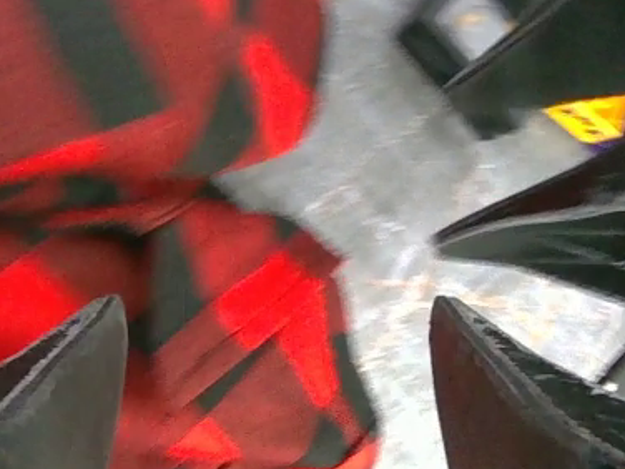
Prompt: please estimate depth for the spot at (x=442, y=72)
(Unit: cm) Round it. Digits only.
Response: 34

Prompt: distance from camera to the spot at (x=326, y=173)? (Unit: cm) Round it. Digits only.
Response: 31

Prompt: Distance between the spot at (x=326, y=173) and the spot at (x=32, y=62) please
(Unit: cm) Round it. Digits only.
Response: 18

Prompt: How much distance lies between the spot at (x=225, y=113) and the spot at (x=265, y=177), point to point? (Unit: cm) Round it. Digits only.
Response: 11

Prompt: does the spot at (x=225, y=113) exceed 30 centimeters in distance from the camera
Write 1 for yes and 0 for no.
Response: 0

Prompt: what is distance of the spot at (x=132, y=188) to the camera
(Unit: cm) Round it. Digits only.
Response: 19

Prompt: Depth reading at the spot at (x=615, y=225)? (Unit: cm) Round it. Digits only.
Response: 22

